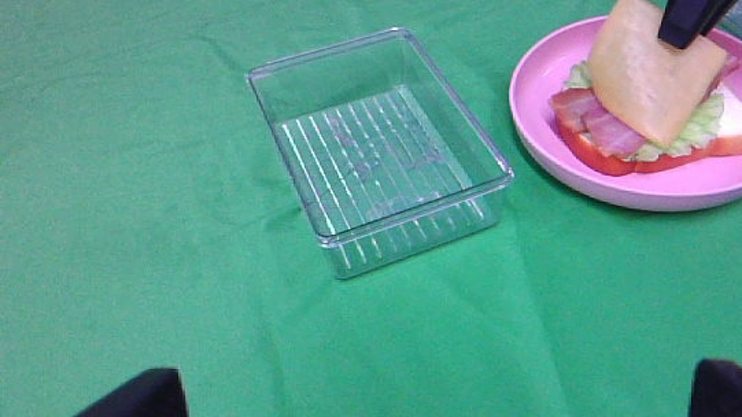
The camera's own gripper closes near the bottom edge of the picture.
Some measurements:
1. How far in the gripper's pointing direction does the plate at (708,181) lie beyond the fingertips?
0.357 m.
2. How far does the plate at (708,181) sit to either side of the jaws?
Right: 0.197 m.
